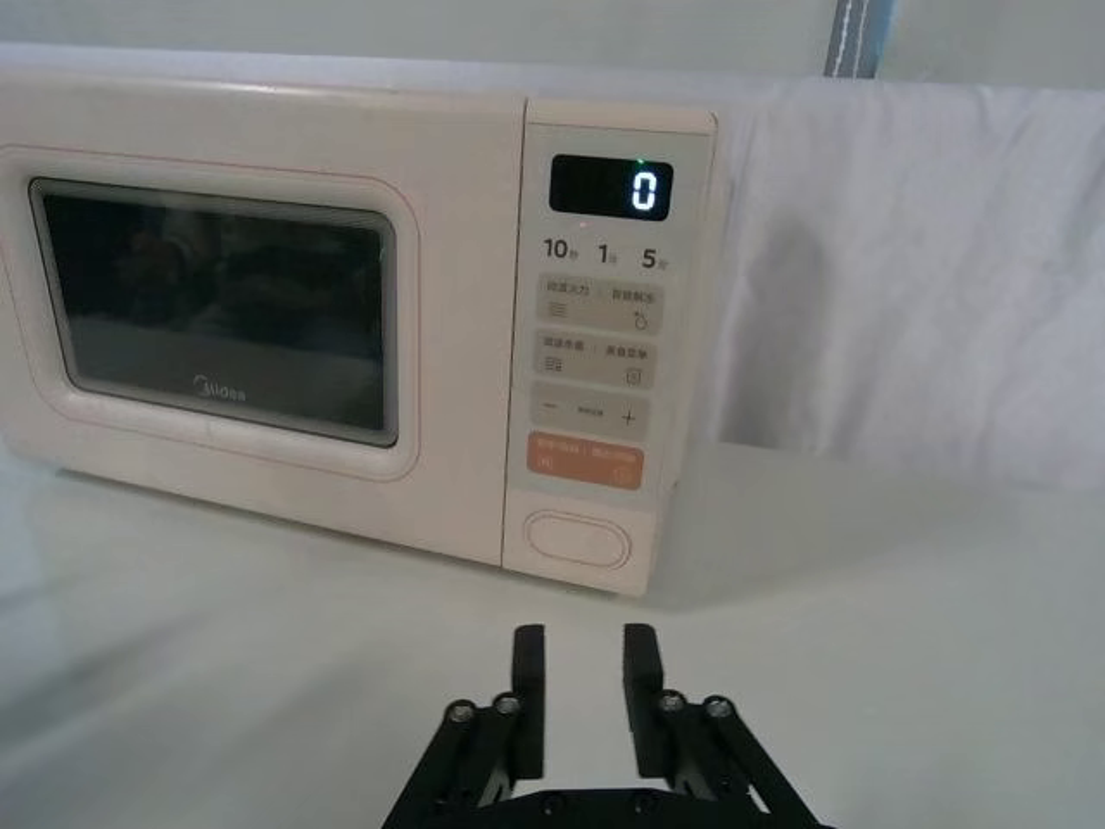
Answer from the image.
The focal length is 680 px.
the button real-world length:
58 mm
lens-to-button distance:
357 mm
